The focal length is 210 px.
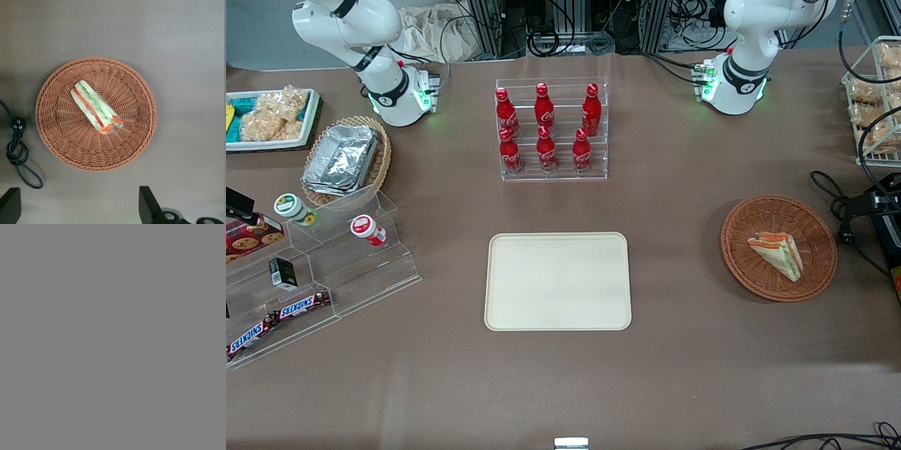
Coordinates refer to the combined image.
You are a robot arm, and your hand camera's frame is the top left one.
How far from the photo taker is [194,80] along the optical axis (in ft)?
1.77

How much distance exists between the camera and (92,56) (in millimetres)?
515

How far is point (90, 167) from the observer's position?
0.54 m

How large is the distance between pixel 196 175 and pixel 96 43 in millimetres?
481

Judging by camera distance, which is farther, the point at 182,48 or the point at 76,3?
the point at 182,48

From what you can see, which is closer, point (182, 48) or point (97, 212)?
point (182, 48)

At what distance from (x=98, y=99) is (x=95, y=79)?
0.249ft

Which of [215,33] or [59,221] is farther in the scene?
[59,221]

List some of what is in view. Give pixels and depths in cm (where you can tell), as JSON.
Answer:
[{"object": "basket", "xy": [57, 138], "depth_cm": 54.3}, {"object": "black cable", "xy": [18, 149]}, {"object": "sandwich", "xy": [95, 106], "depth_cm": 46.1}]

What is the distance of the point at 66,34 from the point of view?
1.636ft

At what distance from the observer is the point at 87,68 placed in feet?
1.64

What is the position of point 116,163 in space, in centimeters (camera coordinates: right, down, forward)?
(1.1, 13.5, 54.3)

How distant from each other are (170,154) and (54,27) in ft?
1.52

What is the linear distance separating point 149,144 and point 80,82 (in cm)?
26.1

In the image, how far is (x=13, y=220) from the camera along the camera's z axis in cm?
13.1

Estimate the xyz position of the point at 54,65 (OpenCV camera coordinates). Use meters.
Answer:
(-0.147, -0.119, 0.519)

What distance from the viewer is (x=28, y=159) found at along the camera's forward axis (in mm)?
594

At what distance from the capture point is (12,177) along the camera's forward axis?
24.02 inches
